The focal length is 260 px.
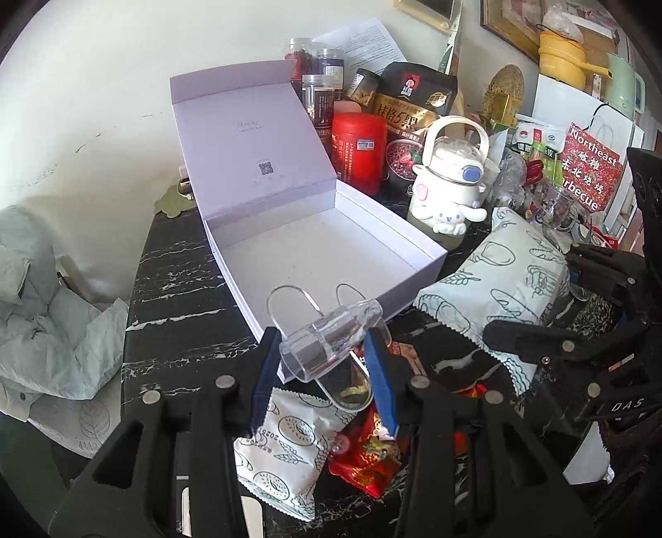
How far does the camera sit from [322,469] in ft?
0.526

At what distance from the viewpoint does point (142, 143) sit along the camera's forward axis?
42.8 cm

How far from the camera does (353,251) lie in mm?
354

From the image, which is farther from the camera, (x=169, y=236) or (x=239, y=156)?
(x=169, y=236)

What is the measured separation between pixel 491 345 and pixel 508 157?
0.397 m

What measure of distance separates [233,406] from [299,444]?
10.6cm

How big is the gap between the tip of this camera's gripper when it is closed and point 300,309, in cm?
15.3

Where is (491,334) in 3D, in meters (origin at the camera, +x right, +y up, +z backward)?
(0.087, -0.036, -0.107)

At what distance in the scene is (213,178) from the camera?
1.051ft

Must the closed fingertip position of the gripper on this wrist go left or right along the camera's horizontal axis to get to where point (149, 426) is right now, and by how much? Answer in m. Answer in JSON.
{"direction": "left", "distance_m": 0.049}

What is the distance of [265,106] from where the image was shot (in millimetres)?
368

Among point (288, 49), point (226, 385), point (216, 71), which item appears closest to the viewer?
point (226, 385)

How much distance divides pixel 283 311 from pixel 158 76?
1.824 feet

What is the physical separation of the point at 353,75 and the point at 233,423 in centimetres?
62.6

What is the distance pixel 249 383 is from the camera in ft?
0.250

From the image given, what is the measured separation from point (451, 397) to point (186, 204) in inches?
20.84

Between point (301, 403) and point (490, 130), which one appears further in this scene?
point (490, 130)

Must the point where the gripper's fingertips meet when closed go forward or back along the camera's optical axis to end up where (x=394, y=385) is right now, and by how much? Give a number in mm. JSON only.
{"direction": "back", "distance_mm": 55}

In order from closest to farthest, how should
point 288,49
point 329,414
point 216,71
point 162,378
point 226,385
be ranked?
1. point 226,385
2. point 329,414
3. point 162,378
4. point 216,71
5. point 288,49

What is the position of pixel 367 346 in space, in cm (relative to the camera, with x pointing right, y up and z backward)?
(2.0, -3.7, -11.0)

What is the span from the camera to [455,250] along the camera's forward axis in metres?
0.369

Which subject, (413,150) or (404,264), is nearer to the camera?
(404,264)

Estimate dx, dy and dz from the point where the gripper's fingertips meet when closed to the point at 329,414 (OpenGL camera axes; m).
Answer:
(0.005, -0.073, -0.030)

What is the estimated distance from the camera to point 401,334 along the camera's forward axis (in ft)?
0.857

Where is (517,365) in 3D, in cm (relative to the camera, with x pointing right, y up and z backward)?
(10.4, -5.4, -9.8)

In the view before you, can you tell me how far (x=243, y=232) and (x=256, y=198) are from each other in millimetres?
55

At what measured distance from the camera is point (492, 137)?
378mm
